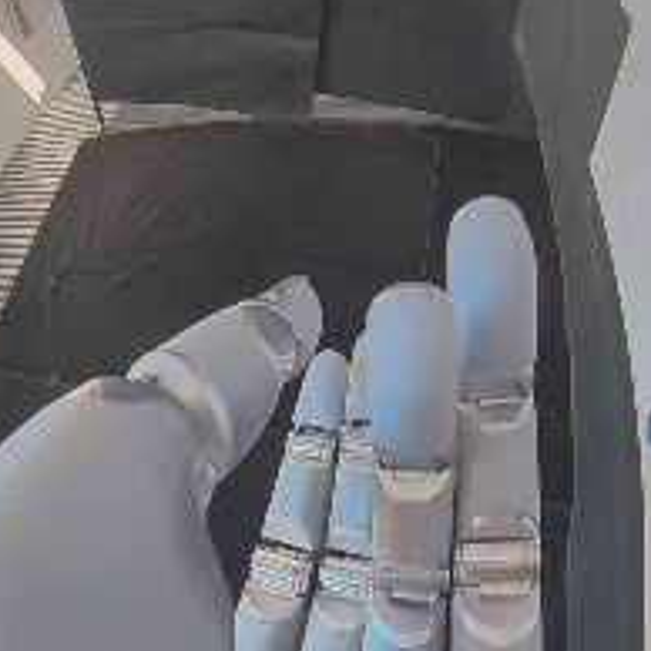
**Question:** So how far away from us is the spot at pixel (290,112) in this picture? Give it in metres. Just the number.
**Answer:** 1.313

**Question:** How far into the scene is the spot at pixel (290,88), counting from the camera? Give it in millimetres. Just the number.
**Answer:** 1263

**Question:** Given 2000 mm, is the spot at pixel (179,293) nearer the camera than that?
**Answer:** Yes

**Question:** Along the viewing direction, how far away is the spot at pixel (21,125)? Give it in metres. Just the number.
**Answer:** 1.660

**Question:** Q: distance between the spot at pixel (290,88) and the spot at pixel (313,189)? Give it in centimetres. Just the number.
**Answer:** 29.6

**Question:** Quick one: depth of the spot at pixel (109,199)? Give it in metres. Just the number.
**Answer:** 1.227

